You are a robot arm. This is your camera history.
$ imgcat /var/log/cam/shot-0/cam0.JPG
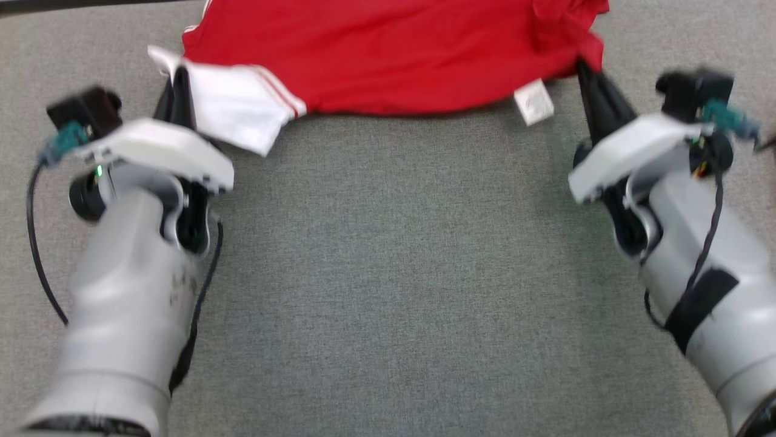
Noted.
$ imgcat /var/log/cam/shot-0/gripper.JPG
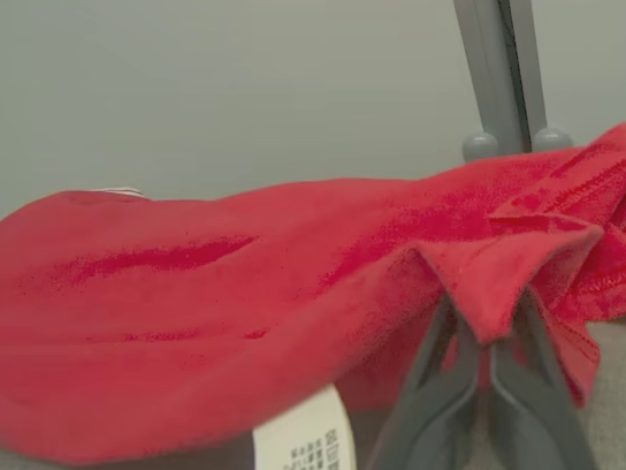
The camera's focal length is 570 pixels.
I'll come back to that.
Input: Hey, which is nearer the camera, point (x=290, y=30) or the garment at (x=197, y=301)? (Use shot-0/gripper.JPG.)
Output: garment at (x=197, y=301)
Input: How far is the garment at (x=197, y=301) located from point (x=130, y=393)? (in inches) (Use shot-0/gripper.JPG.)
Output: 1.5
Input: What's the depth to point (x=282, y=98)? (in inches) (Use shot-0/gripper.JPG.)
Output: 25.7
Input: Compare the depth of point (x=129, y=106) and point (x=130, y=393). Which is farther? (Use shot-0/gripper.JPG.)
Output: point (x=129, y=106)
